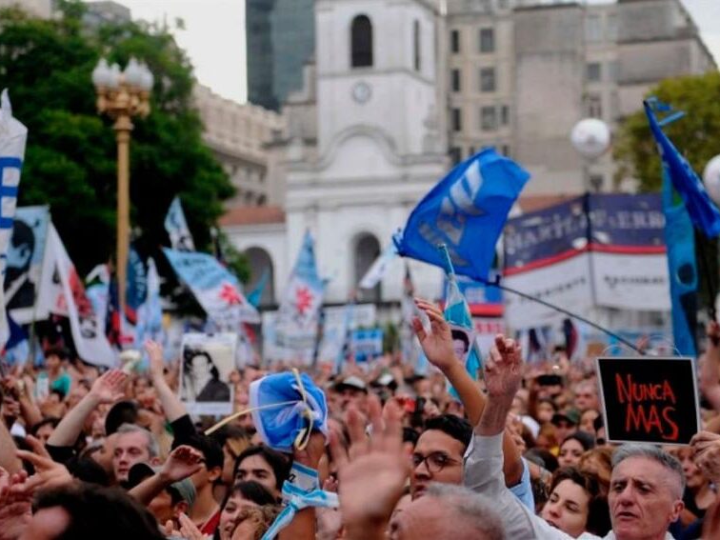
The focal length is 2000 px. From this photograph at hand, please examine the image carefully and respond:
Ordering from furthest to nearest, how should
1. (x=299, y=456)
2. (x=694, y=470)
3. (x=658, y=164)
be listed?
1. (x=658, y=164)
2. (x=694, y=470)
3. (x=299, y=456)

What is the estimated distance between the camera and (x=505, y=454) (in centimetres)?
624

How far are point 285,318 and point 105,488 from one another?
24.6 meters

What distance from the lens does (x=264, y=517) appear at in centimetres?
703

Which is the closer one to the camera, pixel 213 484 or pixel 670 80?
pixel 213 484

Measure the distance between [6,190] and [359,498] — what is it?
8.12m

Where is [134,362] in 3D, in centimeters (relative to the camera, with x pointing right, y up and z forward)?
(-206, -84, 1825)

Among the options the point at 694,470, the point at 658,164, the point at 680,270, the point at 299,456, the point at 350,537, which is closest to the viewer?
the point at 350,537

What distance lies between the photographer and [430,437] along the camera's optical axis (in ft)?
21.6

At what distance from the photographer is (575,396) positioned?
596 inches

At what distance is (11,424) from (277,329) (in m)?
17.9

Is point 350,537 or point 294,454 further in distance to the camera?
point 294,454

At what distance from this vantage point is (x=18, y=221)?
20.2 meters

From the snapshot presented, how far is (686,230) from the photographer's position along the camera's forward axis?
46.3 ft

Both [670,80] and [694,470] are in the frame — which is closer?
[694,470]

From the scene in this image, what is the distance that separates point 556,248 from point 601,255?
82 centimetres

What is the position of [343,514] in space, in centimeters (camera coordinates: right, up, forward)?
(-4, -53, 429)

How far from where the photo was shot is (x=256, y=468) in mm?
8188

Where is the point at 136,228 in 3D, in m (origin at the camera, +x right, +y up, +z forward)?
(-5.56, 1.04, 49.72)

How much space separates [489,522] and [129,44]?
4909 cm

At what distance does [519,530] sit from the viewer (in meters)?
5.55

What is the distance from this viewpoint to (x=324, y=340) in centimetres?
3138

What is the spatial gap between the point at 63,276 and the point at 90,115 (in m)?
31.0
